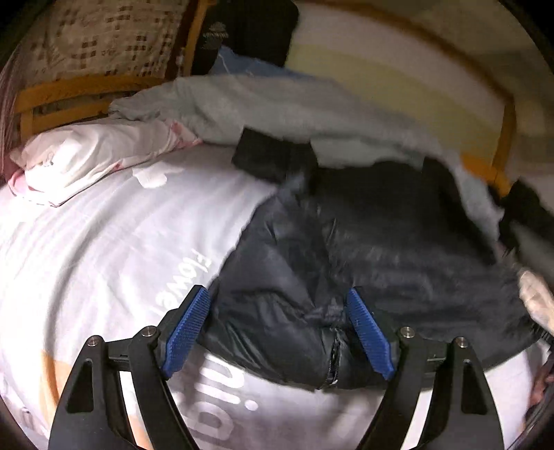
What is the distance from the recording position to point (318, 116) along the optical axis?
0.561 m

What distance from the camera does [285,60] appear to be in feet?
2.676

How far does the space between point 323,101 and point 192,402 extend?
781mm

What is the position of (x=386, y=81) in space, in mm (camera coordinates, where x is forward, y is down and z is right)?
(780, -768, 571)

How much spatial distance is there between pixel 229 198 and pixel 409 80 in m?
1.153

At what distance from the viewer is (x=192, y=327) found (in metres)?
0.092

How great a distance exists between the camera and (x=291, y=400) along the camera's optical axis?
112 mm

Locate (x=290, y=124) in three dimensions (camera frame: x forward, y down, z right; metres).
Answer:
(0.560, -0.309, 0.044)

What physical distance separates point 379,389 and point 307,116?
0.637m

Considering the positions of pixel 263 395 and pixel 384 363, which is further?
pixel 263 395

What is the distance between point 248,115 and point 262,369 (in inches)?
24.55

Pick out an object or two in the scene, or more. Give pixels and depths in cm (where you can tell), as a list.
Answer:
- pink-and-white pillow (94,155)
- pale blue duvet (277,104): 56.7 cm
- dark quilted jacket (363,249)

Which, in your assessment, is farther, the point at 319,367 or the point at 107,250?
the point at 107,250

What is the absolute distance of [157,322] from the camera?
0.436ft

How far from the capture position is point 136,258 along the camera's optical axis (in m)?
0.178

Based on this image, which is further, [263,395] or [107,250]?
[107,250]

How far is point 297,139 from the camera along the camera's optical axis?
1.899 ft

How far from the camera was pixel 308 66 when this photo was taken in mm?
822
